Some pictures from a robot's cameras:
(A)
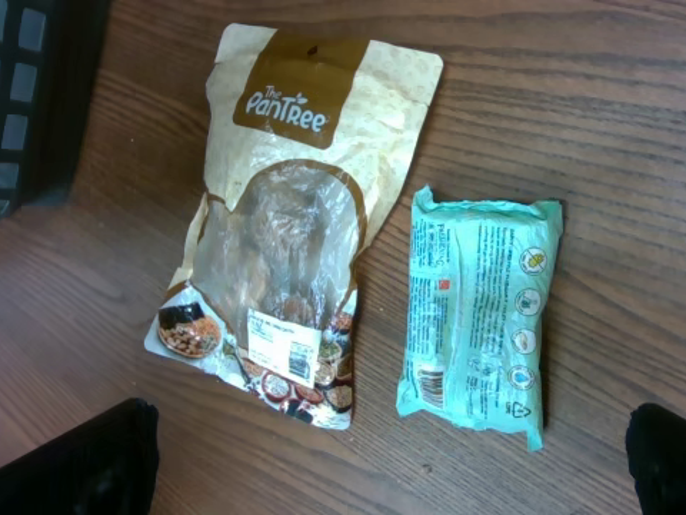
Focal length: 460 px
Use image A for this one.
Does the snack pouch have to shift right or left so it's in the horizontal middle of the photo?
left
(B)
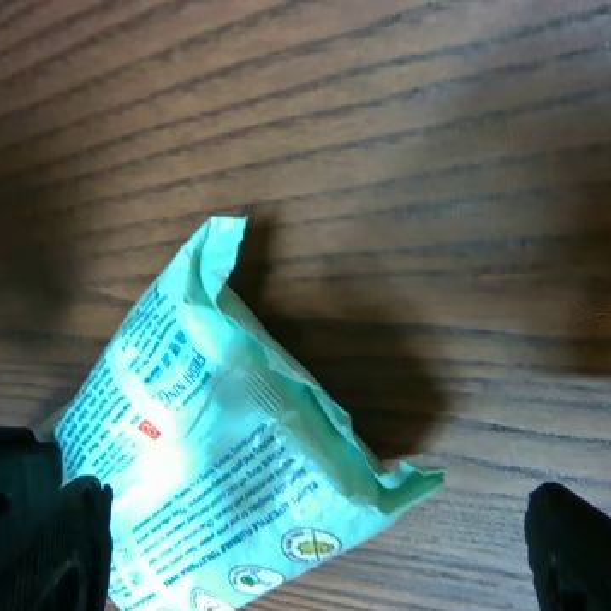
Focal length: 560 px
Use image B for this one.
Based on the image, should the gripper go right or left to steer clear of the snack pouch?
right
